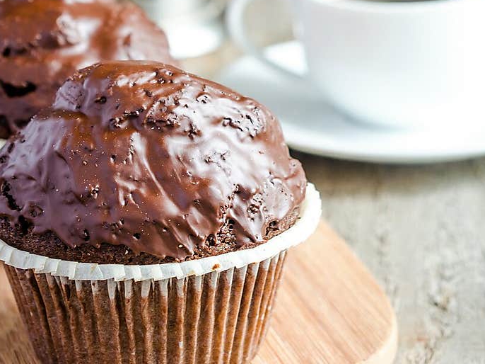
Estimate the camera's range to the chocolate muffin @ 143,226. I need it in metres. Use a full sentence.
Along the camera's viewing axis, the chocolate muffin @ 143,226 is 0.469 m out.
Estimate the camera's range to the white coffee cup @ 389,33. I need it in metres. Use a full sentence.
Along the camera's viewing axis, the white coffee cup @ 389,33 is 0.593 m out.
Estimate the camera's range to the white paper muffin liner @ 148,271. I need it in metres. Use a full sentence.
Along the camera's viewing axis, the white paper muffin liner @ 148,271 is 0.469 m out.
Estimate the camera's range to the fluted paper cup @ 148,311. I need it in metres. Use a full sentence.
Along the camera's viewing axis, the fluted paper cup @ 148,311 is 0.479 m out.
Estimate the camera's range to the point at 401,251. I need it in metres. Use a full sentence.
Along the camera's viewing axis, the point at 401,251 is 0.570 m out.
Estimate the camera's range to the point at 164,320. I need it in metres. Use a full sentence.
Along the camera's viewing axis, the point at 164,320 is 0.481 m out.
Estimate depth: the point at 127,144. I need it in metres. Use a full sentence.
Along the camera's viewing axis, the point at 127,144 is 0.475 m out.
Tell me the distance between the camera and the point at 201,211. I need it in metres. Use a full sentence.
From the lens, the point at 201,211 is about 0.474 m away.
